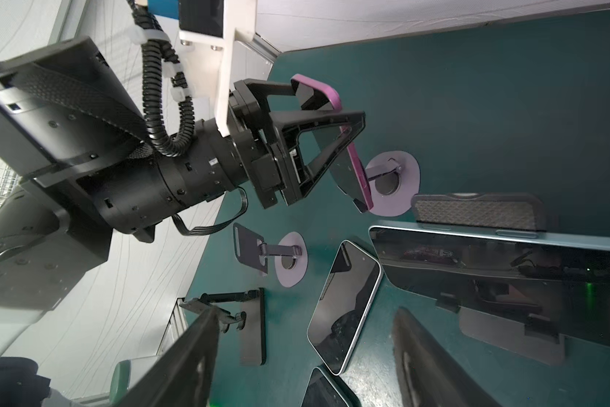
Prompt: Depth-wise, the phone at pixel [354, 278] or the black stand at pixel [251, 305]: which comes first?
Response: the phone

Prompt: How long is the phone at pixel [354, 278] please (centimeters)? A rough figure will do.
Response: 15 centimeters

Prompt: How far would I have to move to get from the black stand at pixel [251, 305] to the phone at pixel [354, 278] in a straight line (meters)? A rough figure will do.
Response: 0.24 meters

